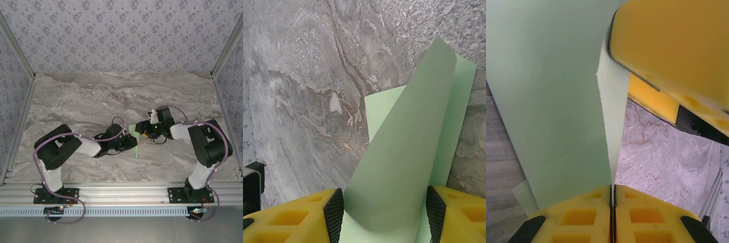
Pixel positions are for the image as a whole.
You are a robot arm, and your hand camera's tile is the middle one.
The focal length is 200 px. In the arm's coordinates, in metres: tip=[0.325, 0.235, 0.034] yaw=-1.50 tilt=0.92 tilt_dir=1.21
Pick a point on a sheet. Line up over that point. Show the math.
Sheet: at (412, 141)
Where the gripper would land: (385, 196)
Offset right in the image ~ 0.017 m
Offset up in the image ~ 0.029 m
Image right, in the arm's axes = (cos(yaw), sin(yaw)) = (cos(-1.50), sin(-1.50)) = (0.071, -0.997)
Image up, in the arm's axes = (-sin(yaw), cos(yaw)) = (0.997, 0.071)
Move = offset right * image right + offset up * image up = 0.017 * (0.071, -0.997) + 0.029 * (0.997, 0.071) = (0.030, -0.015) m
Target = tip + move = (0.325, 0.235) + (0.030, -0.015) = (0.355, 0.220) m
Length of the move = sqrt(0.030**2 + (-0.015)**2) = 0.034 m
Lined up to begin with (within 0.02 m)? 0.034 >= 0.02, so no
